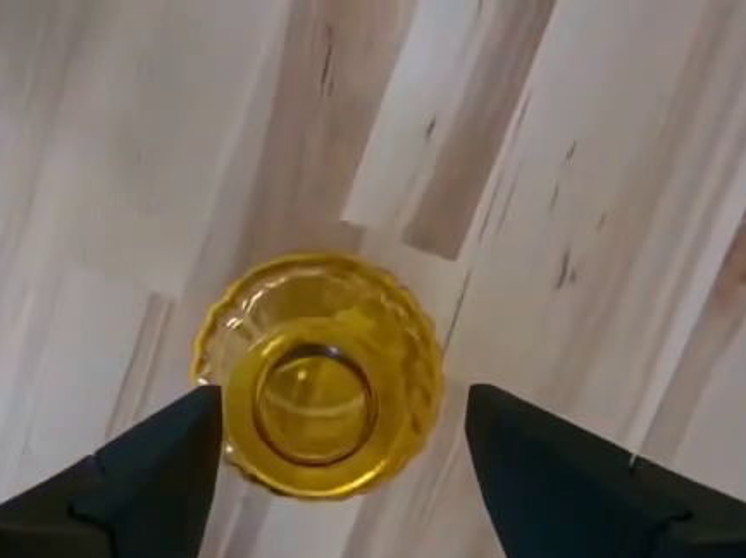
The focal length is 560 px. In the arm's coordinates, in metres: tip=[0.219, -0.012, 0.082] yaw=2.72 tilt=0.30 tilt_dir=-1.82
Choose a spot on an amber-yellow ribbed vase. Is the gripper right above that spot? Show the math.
Amber-yellow ribbed vase: at (319, 374)
Where the gripper would land: (352, 409)
Offset right in the picture ≈ -0.007 m
Offset up in the picture ≈ 0.008 m
Picture right, in the arm's axes = (cos(yaw), sin(yaw)) = (cos(2.72), sin(2.72)) = (-0.912, 0.409)
Picture up, in the arm's axes = (-sin(yaw), cos(yaw)) = (-0.409, -0.912)
Move = offset right × picture right + offset up × picture up = -0.007 × (-0.912, 0.409) + 0.008 × (-0.409, -0.912) = (0.003, -0.010) m
Target = tip + move = (0.219, -0.012) + (0.003, -0.010) = (0.222, -0.022) m
Distance to move = √(0.003² + (-0.010)²) = 0.010 m
Lined up (within 0.02 m)? 0.010 < 0.02, so yes
